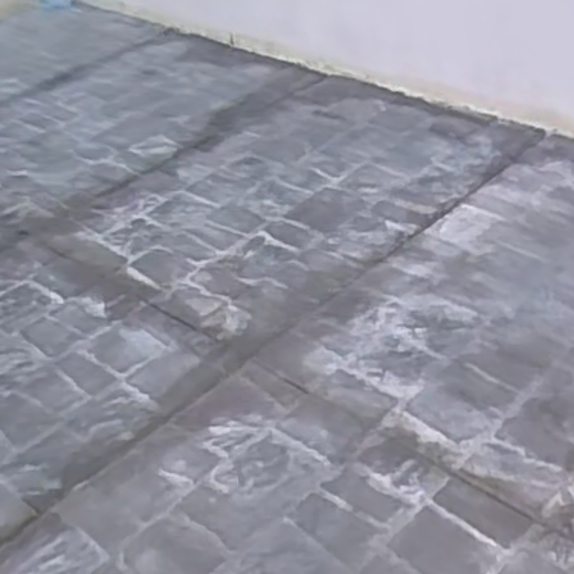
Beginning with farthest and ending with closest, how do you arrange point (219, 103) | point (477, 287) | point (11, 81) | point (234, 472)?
point (11, 81)
point (219, 103)
point (477, 287)
point (234, 472)

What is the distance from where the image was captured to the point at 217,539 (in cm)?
50.7

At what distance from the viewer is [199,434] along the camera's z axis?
1.903 feet

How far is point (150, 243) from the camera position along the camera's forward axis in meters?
0.782

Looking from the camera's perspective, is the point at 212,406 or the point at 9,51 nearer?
the point at 212,406

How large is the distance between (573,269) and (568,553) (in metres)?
0.278

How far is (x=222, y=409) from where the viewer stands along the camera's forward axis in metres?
0.598

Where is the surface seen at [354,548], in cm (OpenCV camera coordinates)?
(3.9, 15.2, 49.2)

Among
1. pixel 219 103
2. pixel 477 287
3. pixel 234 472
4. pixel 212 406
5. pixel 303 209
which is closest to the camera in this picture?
pixel 234 472

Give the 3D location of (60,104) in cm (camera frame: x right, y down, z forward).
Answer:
(-28.1, -22.6, 106.3)

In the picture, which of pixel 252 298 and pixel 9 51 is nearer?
pixel 252 298

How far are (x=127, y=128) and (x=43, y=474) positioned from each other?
1.707 feet

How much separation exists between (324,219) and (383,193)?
0.228ft

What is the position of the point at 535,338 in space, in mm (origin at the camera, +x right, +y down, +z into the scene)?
(183, 38, 626)

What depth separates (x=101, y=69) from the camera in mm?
1143

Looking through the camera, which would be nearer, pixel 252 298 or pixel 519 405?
pixel 519 405

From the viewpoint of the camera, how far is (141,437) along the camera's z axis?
581 millimetres

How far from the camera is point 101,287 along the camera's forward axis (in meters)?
0.730

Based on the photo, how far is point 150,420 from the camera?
59.4 centimetres

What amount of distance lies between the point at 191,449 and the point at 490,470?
19.5 centimetres

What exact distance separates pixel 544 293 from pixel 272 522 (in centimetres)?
29.4

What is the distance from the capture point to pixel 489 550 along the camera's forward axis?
1.584ft

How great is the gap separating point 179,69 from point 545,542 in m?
0.817
